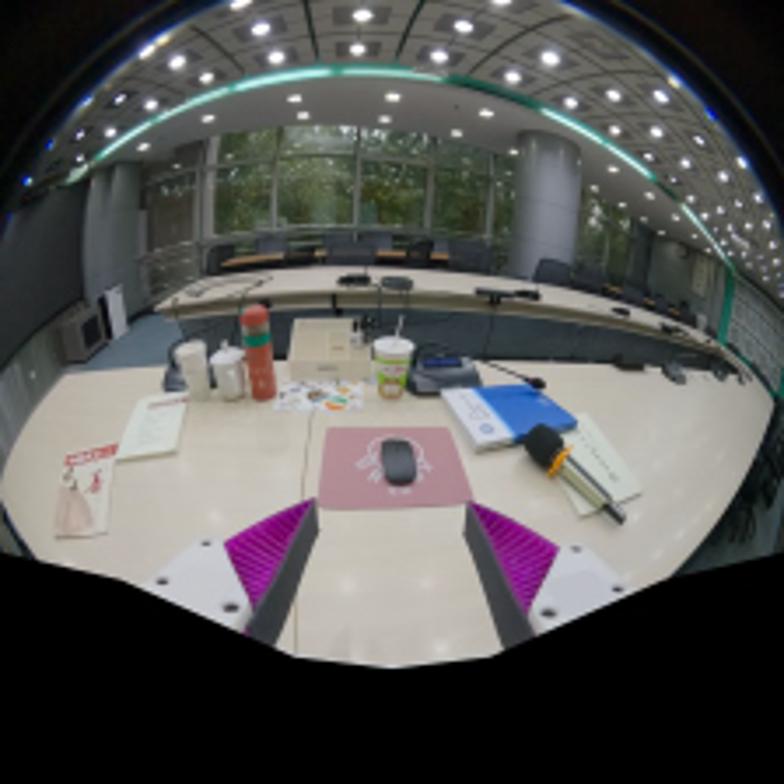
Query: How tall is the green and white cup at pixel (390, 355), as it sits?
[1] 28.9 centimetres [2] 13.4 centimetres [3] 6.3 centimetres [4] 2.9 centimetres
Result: 2
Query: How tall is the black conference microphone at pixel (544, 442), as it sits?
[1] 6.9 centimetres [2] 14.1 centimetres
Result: 1
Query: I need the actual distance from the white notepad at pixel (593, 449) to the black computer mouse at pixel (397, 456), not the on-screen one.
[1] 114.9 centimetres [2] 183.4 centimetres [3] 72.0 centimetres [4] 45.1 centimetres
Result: 4
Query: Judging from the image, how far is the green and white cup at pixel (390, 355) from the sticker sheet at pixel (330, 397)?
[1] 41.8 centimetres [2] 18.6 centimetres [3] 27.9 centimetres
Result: 2
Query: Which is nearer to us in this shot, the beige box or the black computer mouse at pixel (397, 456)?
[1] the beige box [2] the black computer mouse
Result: 2
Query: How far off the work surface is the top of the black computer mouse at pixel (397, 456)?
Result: 2.0 centimetres
